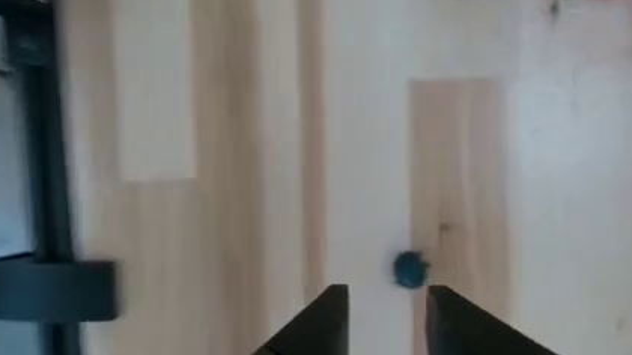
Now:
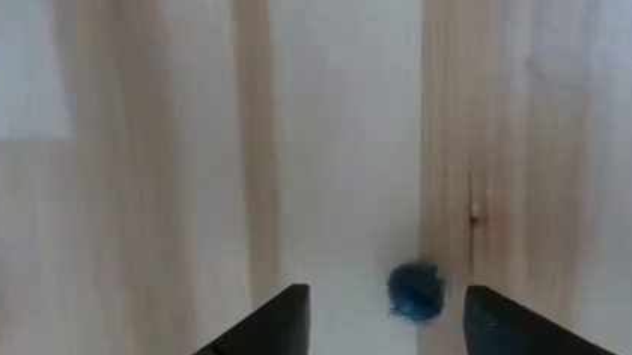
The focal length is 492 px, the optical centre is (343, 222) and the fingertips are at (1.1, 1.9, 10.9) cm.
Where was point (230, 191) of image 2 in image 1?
[293, 212]
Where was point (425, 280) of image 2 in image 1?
[414, 262]
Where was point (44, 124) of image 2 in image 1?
[180, 171]
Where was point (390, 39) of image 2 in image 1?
[391, 126]
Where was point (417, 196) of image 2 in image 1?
[408, 213]
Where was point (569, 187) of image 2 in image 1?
[501, 209]
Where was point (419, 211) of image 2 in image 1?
[409, 222]
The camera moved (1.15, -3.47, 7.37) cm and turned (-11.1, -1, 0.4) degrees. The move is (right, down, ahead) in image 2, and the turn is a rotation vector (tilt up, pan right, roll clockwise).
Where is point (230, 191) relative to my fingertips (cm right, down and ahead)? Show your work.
In image 1: (293, 212)
Lens distortion: small
With the camera's turn undone = (293, 212) rotated by (11.1, 1, -0.4) degrees = (300, 115)
Disparity in y = 115 - 191 = -76 px
Pixels from centre = 115 - 222 = -107 px
Depth = (focal length * move down - pixels from centre * move ahead) / disparity = (492 * (-3.47) - (-107) * 7.37) / (-76) = (-1707.24 - (-788.59)) / (-76) = -918.65 / (-76) = 12.1 cm
Right of the camera = (x - centre x) * depth / focal length = (230 - 343) * 12.1 / 492 = -2.8 cm
Down from the camera = (y - centre y) * depth / focal length = (191 - 222) * 12.1 / 492 = -0.8 cm
From the fingertips = (right, down, depth) - fingertips = (-2.8, -0.8, 12.1) - (1.1, 1.9, 10.9) = (-3.9, -2.7, 1.2) cm
Is that point where the fingertips would close? no
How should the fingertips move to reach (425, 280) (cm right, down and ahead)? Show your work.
In image 1: (414, 262)
Lens distortion: small
With the camera's turn undone = (414, 262) rotated by (11.1, 1, -0.4) degrees = (423, 166)
Disparity in y = 166 - 280 = -114 px
Pixels from centre = 166 - 222 = -56 px
Depth = (focal length * move down - pixels from centre * move ahead) / disparity = (492 * (-3.47) - (-56) * 7.37) / (-114) = (-1707.24 - (-412.72)) / (-114) = -1294.52 / (-114) = 11.4 cm
Right of the camera = (x - centre x) * depth / focal length = (425 - 343) * 11.4 / 492 = 1.9 cm
Down from the camera = (y - centre y) * depth / focal length = (280 - 222) * 11.4 / 492 = 1.3 cm
From the fingertips = (right, down, depth) - fingertips = (1.9, 1.3, 11.4) - (1.1, 1.9, 10.9) = (0.8, -0.6, 0.5) cm
Is that point where the fingertips would close? maybe
